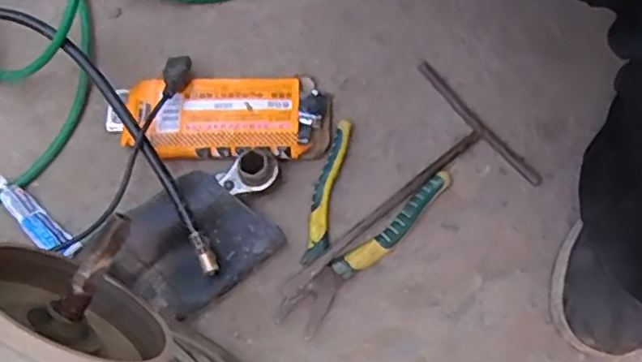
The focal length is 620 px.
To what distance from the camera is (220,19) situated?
62.5 cm

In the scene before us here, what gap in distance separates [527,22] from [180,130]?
14.27 inches

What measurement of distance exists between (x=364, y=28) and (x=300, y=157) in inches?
6.16

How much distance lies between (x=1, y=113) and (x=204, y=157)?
0.210 metres

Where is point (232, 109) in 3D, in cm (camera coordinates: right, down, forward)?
(-8.1, -6.5, 57.1)

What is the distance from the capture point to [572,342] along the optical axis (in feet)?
1.667

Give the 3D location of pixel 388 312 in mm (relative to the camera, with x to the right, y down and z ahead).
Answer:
(58, 112, 530)

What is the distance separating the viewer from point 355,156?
0.575 metres

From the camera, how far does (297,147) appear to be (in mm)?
560

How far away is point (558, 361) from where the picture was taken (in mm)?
509

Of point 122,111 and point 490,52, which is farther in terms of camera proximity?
point 490,52

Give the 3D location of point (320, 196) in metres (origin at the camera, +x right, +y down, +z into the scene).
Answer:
(0.000, 0.014, 0.547)

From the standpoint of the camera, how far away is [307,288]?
0.521 meters

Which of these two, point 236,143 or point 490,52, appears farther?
point 490,52

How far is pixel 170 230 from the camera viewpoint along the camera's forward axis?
0.527m

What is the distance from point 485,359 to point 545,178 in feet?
0.567

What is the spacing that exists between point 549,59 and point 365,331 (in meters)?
0.325

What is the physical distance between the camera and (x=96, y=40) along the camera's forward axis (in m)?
0.618

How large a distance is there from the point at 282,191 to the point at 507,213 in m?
0.202

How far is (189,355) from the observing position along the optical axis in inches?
17.65
